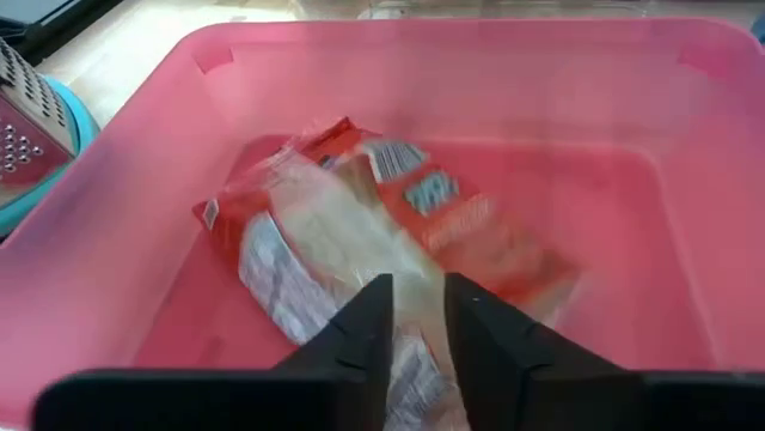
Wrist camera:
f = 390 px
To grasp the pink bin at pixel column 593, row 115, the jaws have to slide right.
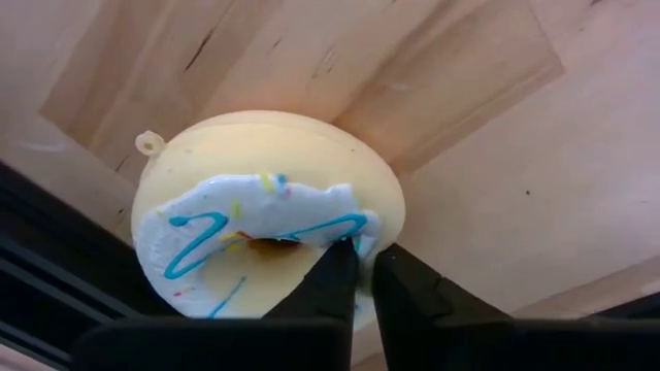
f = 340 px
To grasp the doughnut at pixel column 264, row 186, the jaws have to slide left.
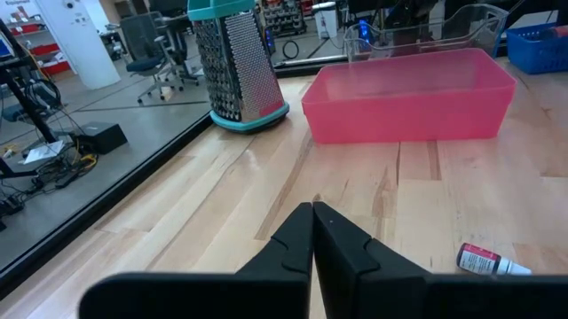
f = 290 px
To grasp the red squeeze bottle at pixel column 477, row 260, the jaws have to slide right.
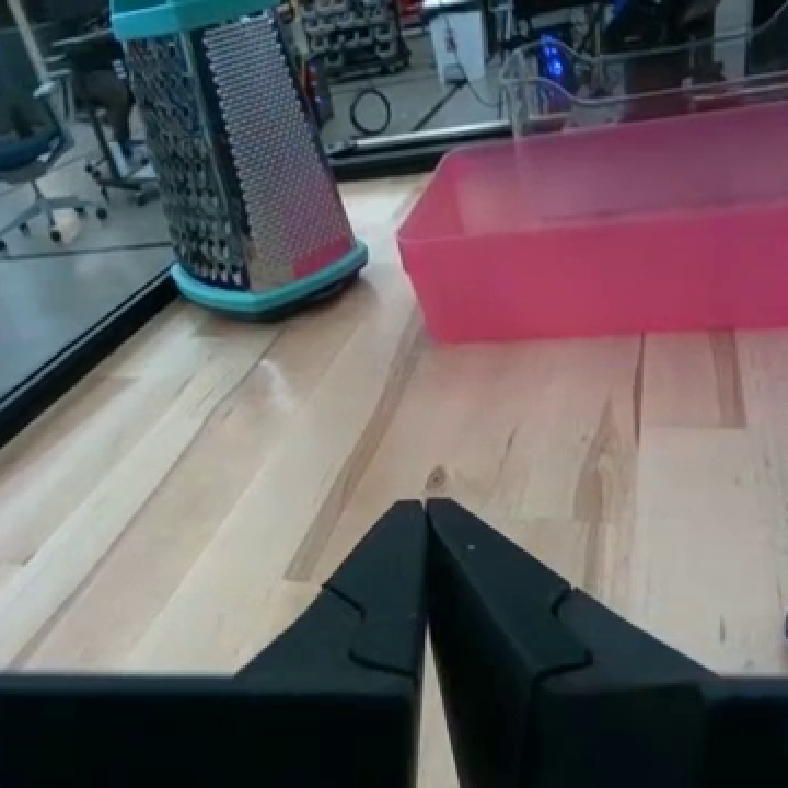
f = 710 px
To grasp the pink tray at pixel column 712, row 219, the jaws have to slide right.
